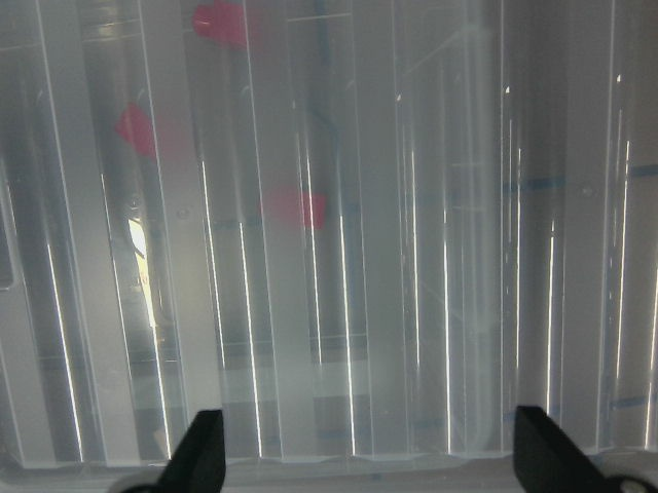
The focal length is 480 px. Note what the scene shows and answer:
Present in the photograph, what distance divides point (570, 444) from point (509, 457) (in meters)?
0.239

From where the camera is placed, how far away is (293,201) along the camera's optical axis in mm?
308

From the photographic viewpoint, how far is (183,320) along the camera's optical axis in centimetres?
32.3

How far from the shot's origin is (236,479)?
1.096ft

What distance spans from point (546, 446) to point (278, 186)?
0.225 metres

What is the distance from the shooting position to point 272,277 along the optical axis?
1.038 ft

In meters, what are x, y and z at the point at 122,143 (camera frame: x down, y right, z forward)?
(-0.065, -0.138, 0.309)

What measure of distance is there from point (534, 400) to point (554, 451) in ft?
0.758

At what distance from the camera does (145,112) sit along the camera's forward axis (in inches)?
11.99

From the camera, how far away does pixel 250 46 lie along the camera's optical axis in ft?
0.964

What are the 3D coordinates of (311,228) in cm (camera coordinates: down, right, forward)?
(-1.0, -1.6, 31.1)

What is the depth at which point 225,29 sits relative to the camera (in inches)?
11.53

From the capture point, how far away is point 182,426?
0.335m

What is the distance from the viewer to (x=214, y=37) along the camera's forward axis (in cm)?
29.4

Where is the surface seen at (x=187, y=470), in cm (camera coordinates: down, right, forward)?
(5.3, -3.5, 11.1)
